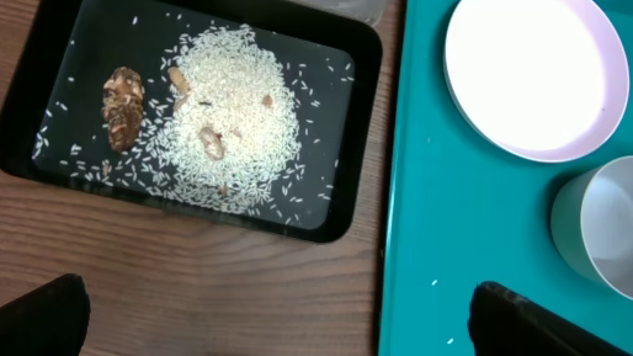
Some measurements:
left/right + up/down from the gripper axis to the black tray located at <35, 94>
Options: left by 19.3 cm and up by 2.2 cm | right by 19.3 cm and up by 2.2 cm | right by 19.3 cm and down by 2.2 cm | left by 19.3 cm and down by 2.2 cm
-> left by 19.3 cm and down by 2.2 cm
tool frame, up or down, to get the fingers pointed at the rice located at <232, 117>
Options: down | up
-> down
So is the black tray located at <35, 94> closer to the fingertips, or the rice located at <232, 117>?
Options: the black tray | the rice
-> the rice
